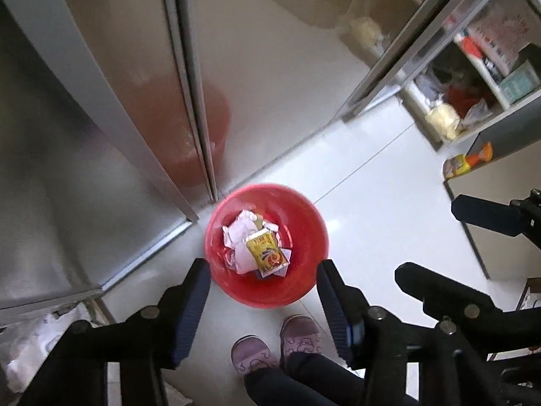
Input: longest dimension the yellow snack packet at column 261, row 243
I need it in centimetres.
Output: About 9.0 centimetres
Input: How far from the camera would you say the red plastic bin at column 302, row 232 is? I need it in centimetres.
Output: About 46.5 centimetres
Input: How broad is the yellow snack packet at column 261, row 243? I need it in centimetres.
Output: About 5.5 centimetres
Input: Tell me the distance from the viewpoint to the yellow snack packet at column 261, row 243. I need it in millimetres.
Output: About 509 millimetres
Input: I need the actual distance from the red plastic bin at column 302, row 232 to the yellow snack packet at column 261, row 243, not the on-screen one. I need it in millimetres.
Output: About 94 millimetres
